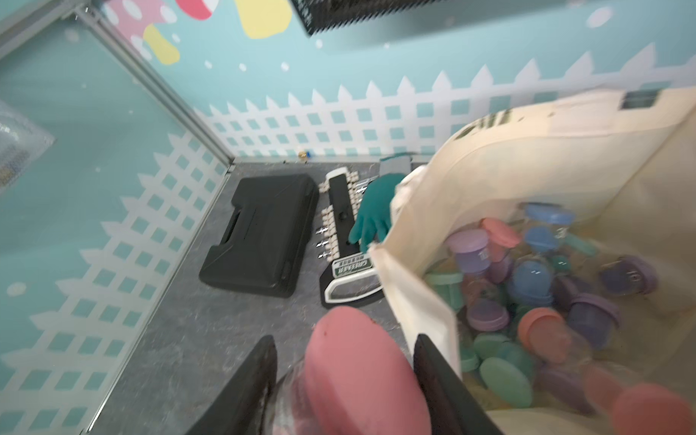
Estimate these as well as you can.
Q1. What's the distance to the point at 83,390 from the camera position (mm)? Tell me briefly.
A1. The point at 83,390 is at a depth of 534 mm.

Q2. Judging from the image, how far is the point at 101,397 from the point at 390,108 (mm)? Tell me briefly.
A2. Taking depth into account, the point at 101,397 and the point at 390,108 are 835 mm apart.

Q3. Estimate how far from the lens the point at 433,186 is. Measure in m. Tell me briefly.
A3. The depth of the point at 433,186 is 0.217 m.

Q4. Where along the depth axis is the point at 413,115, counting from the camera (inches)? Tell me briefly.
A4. Measured from the camera, the point at 413,115 is 19.3 in away.

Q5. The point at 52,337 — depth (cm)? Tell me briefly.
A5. The point at 52,337 sits 48.6 cm from the camera.

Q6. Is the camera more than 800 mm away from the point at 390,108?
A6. no

